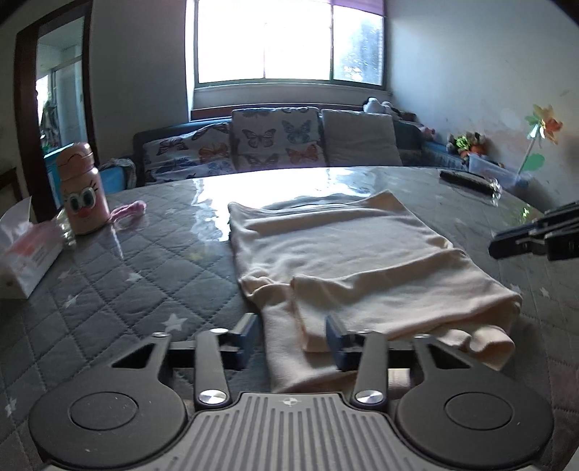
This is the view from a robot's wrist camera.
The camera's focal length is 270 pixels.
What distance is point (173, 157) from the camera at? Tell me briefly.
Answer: The estimated depth of point (173, 157) from the camera is 60.7 inches.
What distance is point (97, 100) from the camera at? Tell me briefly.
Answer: The estimated depth of point (97, 100) from the camera is 53.9 inches.
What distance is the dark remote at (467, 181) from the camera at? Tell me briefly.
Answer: The estimated depth of the dark remote at (467, 181) from the camera is 23.1 inches.
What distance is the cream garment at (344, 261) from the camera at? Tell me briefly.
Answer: The estimated depth of the cream garment at (344, 261) from the camera is 11.9 inches.
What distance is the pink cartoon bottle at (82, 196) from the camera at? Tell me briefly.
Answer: The estimated depth of the pink cartoon bottle at (82, 196) from the camera is 12.9 inches.
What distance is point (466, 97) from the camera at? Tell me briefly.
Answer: The estimated depth of point (466, 97) from the camera is 60.5 inches.
